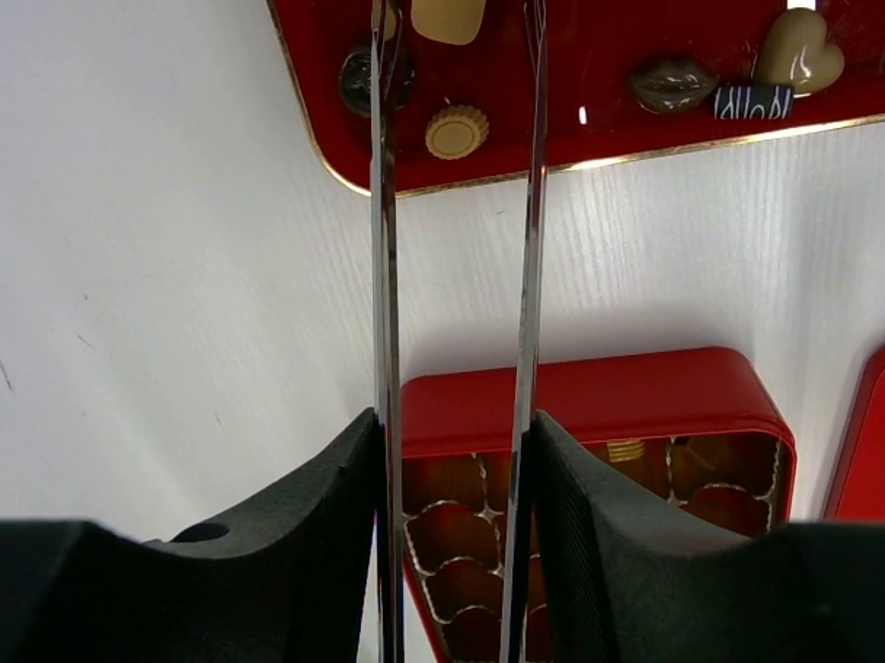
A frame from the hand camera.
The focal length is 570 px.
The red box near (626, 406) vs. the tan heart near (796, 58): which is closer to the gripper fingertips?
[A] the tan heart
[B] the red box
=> B
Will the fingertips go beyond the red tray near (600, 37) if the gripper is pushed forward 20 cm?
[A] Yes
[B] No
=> A
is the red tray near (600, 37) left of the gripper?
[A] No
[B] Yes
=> A
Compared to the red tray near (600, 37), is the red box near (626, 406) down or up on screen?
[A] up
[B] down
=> B
